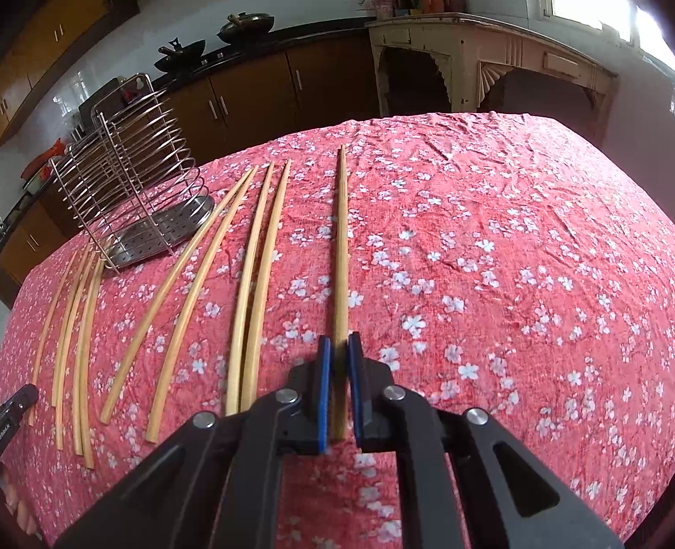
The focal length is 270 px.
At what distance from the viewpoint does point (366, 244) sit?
0.172 m

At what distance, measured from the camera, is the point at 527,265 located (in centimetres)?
14.1

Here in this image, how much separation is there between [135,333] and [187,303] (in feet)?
0.163

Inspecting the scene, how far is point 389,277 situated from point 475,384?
7.6 cm

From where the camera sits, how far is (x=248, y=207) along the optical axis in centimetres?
22.1

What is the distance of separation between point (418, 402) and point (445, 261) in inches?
4.00

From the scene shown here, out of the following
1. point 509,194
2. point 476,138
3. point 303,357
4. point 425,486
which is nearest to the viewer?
point 425,486

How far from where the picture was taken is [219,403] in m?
0.117

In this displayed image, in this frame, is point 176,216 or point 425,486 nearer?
point 425,486

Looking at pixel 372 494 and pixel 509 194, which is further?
pixel 509 194

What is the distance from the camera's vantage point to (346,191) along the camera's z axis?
0.694 ft

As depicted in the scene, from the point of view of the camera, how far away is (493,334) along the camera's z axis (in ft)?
0.392

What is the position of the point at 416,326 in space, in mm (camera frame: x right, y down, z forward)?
(40, 26, 130)

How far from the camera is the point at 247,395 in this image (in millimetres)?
115

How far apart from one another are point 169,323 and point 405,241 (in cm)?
16.8

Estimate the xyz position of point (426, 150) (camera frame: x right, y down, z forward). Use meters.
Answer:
(0.092, -0.128, 0.246)

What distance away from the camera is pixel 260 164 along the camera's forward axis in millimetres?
271

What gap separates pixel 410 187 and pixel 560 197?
154 mm

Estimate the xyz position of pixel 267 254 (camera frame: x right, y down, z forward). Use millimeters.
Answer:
(-45, -13, 171)

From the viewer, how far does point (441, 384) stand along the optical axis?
0.360 feet

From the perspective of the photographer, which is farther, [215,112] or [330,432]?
[215,112]

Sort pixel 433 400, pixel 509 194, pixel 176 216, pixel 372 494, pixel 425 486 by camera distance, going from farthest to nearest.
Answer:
1. pixel 176 216
2. pixel 509 194
3. pixel 433 400
4. pixel 372 494
5. pixel 425 486

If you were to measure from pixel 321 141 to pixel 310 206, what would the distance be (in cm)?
13.0
